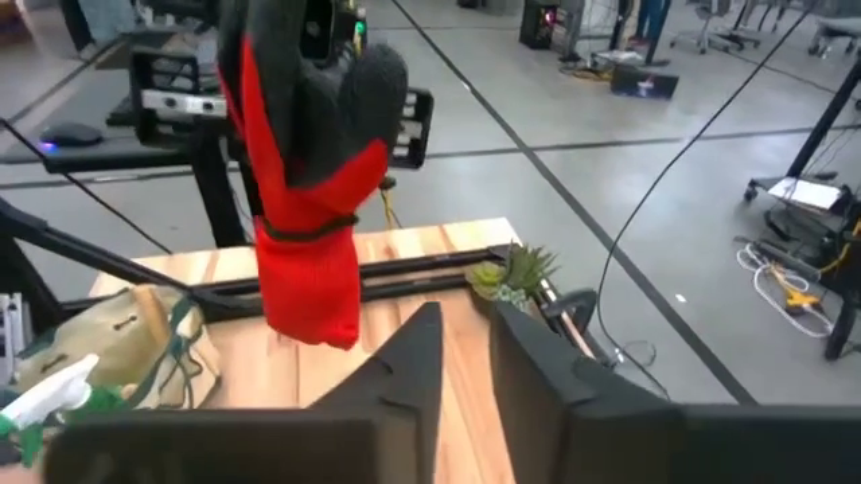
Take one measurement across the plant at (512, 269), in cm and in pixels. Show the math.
True size ≈ 9.7 cm
Endpoints: (491, 300), (528, 247)
Size in pixels = √((528 - 491)² + (300 - 247)²) = 65 px
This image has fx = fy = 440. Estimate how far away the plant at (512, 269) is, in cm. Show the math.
Distance from the camera = focal length · true size / size in pixels = 440 · 9.7 / 65 = 65.7 cm
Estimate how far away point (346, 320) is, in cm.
24.3
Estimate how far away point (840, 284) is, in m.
1.972
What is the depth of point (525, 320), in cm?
9.2
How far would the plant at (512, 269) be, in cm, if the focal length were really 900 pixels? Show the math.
Distance from the camera = focal length · true size / size in pixels = 900 · 9.7 / 65 = 134.3 cm
